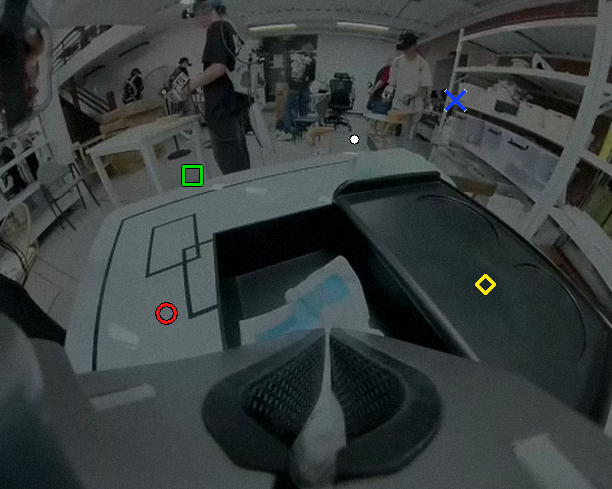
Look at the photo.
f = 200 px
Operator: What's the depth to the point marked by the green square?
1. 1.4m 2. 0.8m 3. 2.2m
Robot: 3.
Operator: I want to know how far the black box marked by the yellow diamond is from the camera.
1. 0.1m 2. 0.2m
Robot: 1.
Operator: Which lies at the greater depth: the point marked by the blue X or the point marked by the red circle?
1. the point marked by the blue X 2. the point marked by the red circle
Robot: 1.
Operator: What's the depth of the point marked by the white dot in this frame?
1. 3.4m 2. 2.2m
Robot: 1.
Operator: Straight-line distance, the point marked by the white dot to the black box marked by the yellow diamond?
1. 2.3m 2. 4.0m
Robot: 2.
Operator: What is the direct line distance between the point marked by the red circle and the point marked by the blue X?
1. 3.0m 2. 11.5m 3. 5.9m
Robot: 1.
